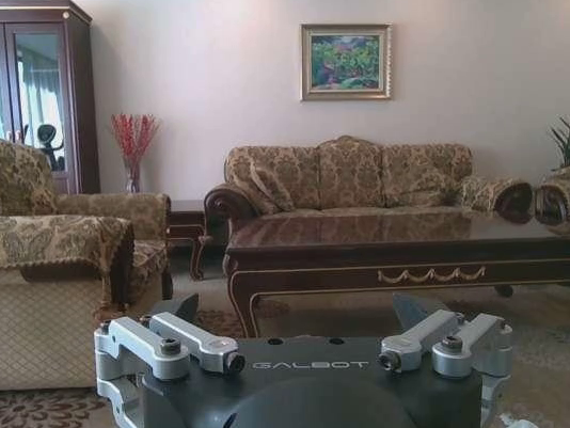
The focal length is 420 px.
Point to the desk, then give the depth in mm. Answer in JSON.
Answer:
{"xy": [423, 253], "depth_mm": 1713}

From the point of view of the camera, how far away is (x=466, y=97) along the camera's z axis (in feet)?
12.194

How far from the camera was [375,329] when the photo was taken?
82.04 inches

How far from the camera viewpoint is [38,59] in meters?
3.095

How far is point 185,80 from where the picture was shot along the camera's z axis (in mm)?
3546

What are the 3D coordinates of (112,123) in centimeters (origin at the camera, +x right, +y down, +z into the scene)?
(-147.9, -77.9, 355.1)

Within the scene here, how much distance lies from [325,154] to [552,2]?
2428 millimetres

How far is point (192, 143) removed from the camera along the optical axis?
362.3cm

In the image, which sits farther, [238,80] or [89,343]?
[238,80]

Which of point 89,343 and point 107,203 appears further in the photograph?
point 107,203

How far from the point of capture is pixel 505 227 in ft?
6.413

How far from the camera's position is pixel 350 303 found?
246.3 centimetres

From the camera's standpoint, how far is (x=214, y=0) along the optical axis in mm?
3476

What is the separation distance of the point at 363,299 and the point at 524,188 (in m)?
1.369

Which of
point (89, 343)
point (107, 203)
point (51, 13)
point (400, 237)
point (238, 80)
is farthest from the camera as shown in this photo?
point (238, 80)

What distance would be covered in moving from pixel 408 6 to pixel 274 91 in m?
1.356

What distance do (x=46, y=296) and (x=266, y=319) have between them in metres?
1.117

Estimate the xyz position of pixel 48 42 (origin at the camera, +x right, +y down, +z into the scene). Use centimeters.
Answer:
(-177.6, -129.2, 307.0)
